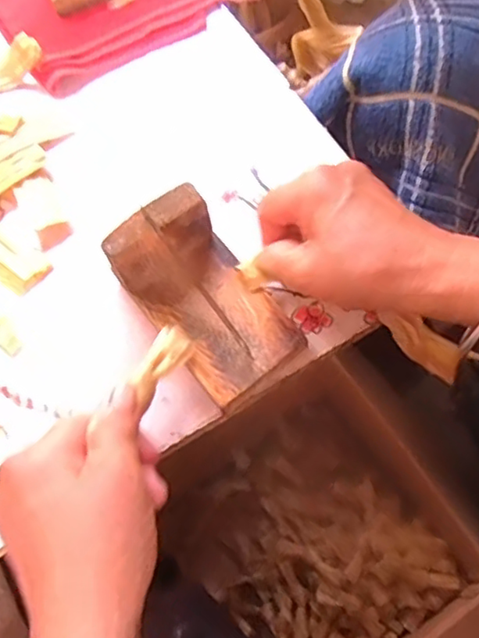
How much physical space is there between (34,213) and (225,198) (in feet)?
0.407

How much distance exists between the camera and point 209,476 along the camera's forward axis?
75.6cm

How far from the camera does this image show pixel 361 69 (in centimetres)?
44.4

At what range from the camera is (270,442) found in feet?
2.472

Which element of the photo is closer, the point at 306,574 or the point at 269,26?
the point at 306,574

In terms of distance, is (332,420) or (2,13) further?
(332,420)

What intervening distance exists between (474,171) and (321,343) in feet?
0.783

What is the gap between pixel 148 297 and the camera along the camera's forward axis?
1.155 feet

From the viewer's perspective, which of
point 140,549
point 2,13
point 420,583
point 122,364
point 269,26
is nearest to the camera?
point 140,549

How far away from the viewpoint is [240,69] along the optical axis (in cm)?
43.5

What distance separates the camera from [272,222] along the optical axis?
0.339 metres

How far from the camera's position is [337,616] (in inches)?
25.00

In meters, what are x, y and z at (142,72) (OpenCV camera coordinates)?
(-0.071, -0.180, 0.443)

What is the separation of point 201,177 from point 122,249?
0.355ft

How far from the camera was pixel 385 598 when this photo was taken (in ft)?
2.060

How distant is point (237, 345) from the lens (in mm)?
342

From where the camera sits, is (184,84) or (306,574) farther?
(306,574)

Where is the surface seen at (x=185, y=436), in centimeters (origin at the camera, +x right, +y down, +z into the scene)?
(-3.0, 6.5, 34.5)

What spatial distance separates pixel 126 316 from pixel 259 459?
1.402ft

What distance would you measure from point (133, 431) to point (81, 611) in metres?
0.081

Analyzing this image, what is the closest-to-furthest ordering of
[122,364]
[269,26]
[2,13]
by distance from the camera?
[122,364] → [2,13] → [269,26]

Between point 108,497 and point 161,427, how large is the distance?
88 mm

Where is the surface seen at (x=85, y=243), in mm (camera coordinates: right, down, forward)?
(-98, -49, 393)
